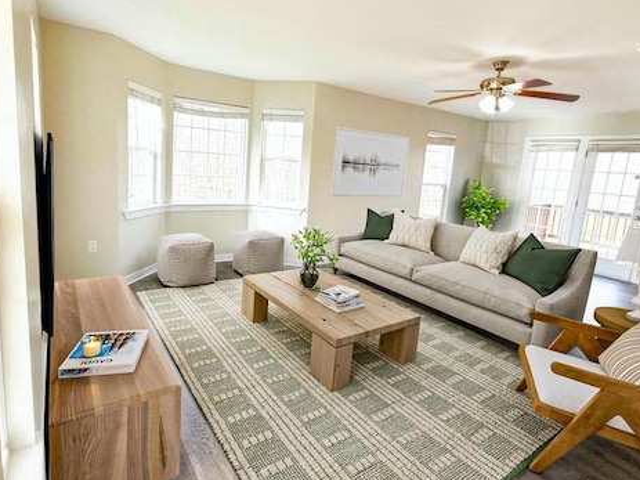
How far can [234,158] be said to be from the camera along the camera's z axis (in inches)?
183

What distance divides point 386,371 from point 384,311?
396 mm

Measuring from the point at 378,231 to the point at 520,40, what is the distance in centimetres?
237

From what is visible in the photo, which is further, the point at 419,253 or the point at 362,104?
the point at 362,104

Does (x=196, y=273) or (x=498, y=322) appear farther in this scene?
(x=196, y=273)

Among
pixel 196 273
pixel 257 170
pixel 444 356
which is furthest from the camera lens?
pixel 257 170

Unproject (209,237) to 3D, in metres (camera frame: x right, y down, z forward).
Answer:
(-1.48, -0.05, 4.65)

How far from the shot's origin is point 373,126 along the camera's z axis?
5133 mm

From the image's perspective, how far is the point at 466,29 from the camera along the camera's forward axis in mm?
2612

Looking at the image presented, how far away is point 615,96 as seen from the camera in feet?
14.5

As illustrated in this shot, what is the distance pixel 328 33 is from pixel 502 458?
2985 mm

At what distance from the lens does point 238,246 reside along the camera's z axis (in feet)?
13.7

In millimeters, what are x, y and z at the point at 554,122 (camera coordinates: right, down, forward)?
(3732, -1912, 6013)

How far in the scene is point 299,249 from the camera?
2.93 m

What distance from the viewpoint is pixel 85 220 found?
3.21 meters

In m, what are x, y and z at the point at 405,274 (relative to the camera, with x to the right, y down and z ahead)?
(0.83, 0.33, 3.70)

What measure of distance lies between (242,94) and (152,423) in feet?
13.2

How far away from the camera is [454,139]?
6.32 meters

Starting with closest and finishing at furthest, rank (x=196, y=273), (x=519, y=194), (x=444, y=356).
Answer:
(x=444, y=356)
(x=196, y=273)
(x=519, y=194)

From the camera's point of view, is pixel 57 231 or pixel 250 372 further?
pixel 57 231

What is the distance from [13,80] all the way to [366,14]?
223 cm

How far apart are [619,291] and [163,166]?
5958mm

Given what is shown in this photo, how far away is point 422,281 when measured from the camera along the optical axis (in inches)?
140
